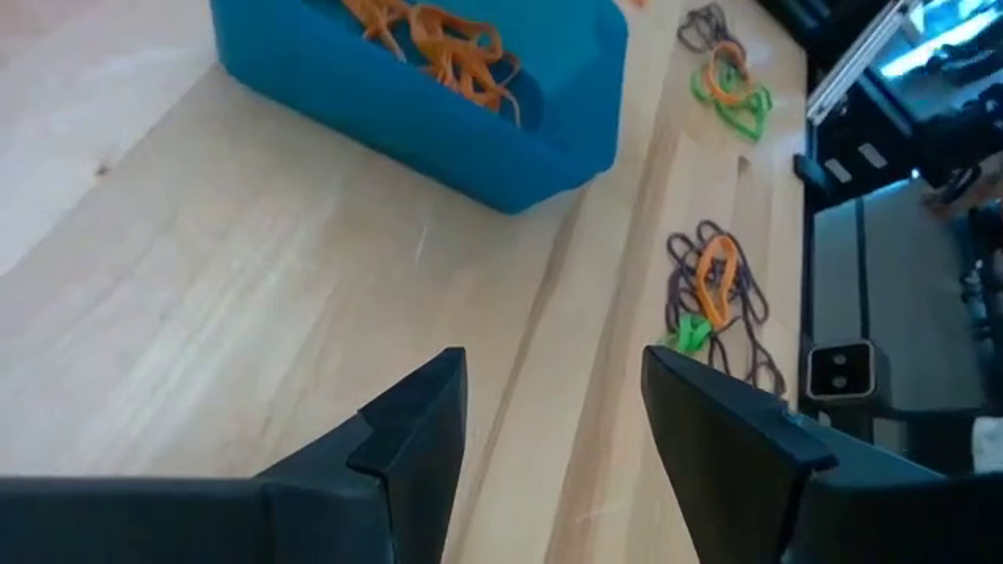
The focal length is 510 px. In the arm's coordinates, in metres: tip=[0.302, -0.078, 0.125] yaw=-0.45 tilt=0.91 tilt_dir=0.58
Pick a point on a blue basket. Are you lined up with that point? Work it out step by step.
Blue basket: at (423, 94)
Going straight down, the gripper lands at: (359, 434)
Offset right in the image ≈ -0.009 m, after correcting for the viewing angle (in raw pixels, the point is right of the landing spot)
Offset up in the image ≈ 0.127 m
Image right, in the arm's axes = (cos(yaw), sin(yaw)) = (cos(-0.45), sin(-0.45)) = (0.900, -0.435)
Image up, in the arm's axes = (-sin(yaw), cos(yaw)) = (0.435, 0.900)
Move = offset right × image right + offset up × image up = -0.009 × (0.900, -0.435) + 0.127 × (0.435, 0.900) = (0.047, 0.118) m
Target = tip + move = (0.302, -0.078) + (0.047, 0.118) = (0.349, 0.040) m
Length of the move = √(0.047² + 0.118²) = 0.127 m
Lined up (within 0.02 m)? 0.127 ≥ 0.02, so no
